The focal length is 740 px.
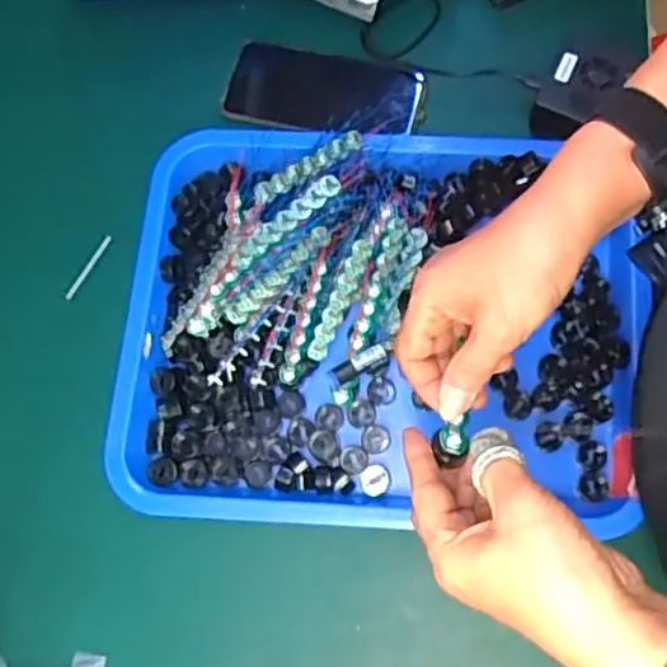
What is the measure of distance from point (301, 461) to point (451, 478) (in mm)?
167

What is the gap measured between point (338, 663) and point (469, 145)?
397mm

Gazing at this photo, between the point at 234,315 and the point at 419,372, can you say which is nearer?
the point at 419,372

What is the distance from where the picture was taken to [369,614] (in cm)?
51.6

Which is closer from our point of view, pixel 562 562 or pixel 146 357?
pixel 562 562

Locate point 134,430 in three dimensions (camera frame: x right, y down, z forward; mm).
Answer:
(-143, 71, 562)

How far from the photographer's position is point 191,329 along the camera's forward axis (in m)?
0.550

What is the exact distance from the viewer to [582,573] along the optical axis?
295 mm

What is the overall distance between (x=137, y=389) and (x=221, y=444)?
76 mm

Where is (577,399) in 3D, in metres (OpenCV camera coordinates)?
(0.182, 0.049, 0.534)

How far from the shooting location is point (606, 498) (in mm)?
509

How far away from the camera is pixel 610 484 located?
506mm

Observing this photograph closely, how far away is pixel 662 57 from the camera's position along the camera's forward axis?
1.134 feet

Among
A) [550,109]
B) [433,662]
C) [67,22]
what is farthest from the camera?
[67,22]

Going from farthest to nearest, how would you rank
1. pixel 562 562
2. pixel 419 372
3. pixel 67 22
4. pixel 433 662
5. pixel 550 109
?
pixel 67 22
pixel 550 109
pixel 433 662
pixel 419 372
pixel 562 562

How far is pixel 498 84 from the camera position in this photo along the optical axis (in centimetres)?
60.6

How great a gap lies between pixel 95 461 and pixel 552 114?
48.3 cm

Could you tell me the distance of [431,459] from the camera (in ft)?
1.251

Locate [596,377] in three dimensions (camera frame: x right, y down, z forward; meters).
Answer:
(0.196, 0.033, 0.534)

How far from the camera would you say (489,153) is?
578 mm

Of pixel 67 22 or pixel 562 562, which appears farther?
pixel 67 22

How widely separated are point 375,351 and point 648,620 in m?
0.288

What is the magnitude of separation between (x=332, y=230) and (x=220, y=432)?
0.556 ft
